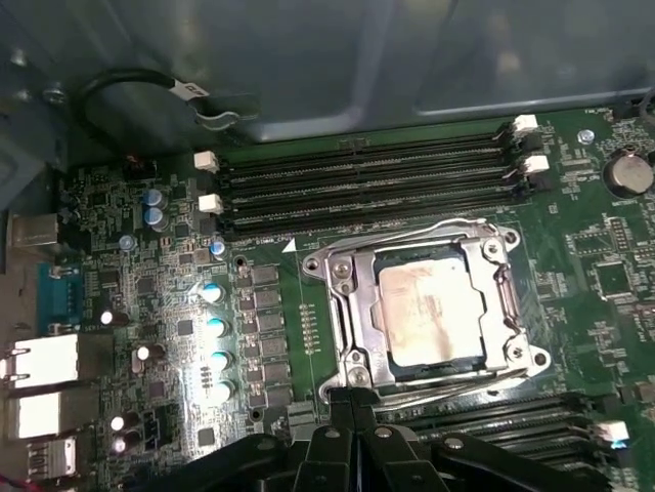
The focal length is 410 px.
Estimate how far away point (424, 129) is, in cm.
20.0
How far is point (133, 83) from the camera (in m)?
0.144
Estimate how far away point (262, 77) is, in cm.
15.9
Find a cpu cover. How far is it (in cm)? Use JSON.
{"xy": [351, 309], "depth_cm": 17.6}
